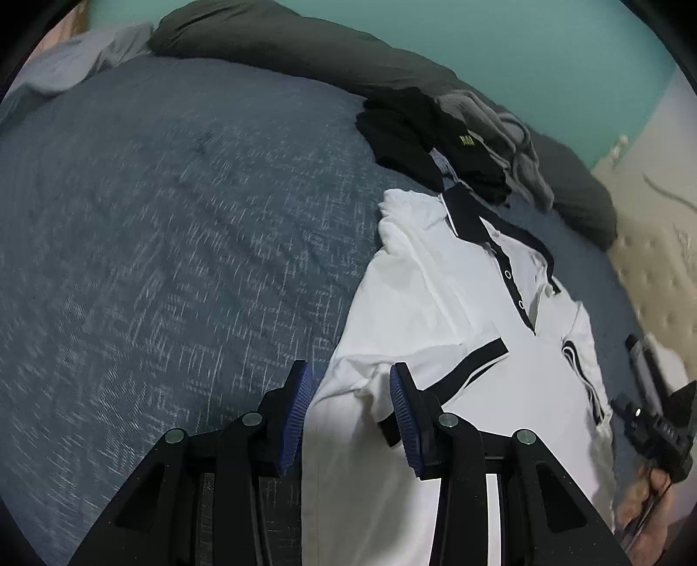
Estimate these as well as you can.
distance camera the spot at 362,118
Answer:
377 mm
distance camera the spot at 299,352
Answer:
152 mm
distance camera the spot at 147,293
Answer:
129 mm
